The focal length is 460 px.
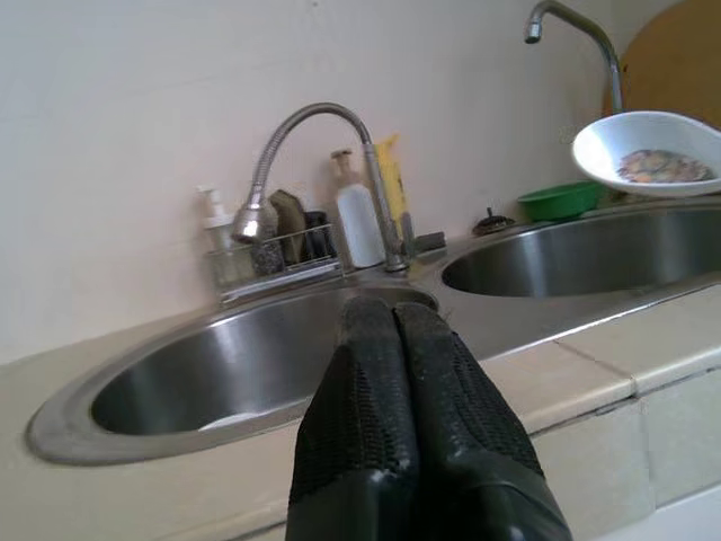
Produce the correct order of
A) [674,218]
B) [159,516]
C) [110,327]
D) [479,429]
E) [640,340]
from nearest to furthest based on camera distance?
[479,429] → [159,516] → [640,340] → [674,218] → [110,327]

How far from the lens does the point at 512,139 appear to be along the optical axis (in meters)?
0.824

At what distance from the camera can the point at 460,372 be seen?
0.225 feet

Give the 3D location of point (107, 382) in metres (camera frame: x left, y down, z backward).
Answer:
(0.269, 0.118, -0.481)

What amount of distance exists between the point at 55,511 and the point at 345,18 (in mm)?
754

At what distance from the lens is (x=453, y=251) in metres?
0.720

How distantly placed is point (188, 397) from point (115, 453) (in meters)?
0.272

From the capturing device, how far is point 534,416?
0.227 meters

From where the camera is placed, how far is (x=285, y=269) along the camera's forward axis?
0.698 metres

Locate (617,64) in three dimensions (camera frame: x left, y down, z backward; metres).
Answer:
(-0.417, -0.337, -0.749)

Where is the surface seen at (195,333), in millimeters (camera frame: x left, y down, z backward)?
(224, 84, -611)

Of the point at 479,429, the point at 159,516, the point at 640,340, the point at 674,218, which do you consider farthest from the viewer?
the point at 674,218

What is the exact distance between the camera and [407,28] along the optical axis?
0.777 meters

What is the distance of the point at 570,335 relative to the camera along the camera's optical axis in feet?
0.995

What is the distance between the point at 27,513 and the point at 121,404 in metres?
0.231

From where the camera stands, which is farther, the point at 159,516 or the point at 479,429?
the point at 159,516

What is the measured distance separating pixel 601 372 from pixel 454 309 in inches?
8.52

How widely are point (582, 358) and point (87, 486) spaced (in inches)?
11.83

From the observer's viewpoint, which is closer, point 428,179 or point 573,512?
point 573,512

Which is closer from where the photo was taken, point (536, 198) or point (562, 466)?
point (562, 466)

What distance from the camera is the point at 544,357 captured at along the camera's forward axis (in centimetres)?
28.2

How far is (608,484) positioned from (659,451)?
3.2 centimetres

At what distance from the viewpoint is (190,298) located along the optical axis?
74.0 centimetres
